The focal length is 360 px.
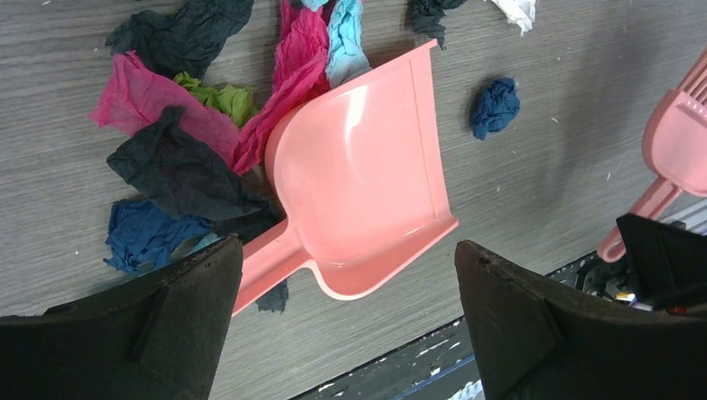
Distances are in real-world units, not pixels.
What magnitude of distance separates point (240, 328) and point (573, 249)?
35.7 centimetres

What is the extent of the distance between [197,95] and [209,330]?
0.111 m

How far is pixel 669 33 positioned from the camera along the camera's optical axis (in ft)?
1.080

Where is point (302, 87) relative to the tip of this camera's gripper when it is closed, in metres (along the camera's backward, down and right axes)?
(-0.027, -0.074, -0.023)

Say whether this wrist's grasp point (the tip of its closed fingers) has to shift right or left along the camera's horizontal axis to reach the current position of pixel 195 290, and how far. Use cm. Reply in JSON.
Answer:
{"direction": "left", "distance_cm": 4.4}

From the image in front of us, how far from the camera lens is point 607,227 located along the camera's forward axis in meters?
0.412

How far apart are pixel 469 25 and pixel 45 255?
27.9cm

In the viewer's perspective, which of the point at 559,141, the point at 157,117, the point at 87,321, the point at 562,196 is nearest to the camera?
the point at 87,321

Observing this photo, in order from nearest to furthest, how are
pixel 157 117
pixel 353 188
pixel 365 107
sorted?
pixel 157 117
pixel 365 107
pixel 353 188

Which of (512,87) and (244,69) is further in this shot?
(512,87)

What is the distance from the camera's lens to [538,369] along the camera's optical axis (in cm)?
8.2

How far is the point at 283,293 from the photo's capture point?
0.241 meters

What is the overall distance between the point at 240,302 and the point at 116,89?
115mm

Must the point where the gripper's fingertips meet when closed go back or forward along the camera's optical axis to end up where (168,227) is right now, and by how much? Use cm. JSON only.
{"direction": "forward", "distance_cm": 3.1}

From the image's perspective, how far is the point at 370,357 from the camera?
31.7cm

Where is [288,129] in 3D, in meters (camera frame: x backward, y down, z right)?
(-0.172, -0.035, -0.031)

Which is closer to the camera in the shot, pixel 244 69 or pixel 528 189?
pixel 244 69

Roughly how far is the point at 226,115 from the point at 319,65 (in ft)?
0.176

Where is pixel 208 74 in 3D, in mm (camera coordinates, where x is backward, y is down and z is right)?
(-182, -65, -74)

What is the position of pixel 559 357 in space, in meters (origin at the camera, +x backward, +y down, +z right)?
(-0.074, 0.032, 0.043)

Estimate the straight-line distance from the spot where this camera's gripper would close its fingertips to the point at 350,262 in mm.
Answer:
115

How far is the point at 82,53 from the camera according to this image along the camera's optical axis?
158mm

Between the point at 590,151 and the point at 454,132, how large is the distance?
0.569 ft

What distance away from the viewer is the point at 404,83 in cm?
22.4

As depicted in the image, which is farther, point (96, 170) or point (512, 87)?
point (512, 87)

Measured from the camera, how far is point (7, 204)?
0.167 meters

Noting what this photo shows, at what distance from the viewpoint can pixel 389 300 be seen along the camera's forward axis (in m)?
0.300
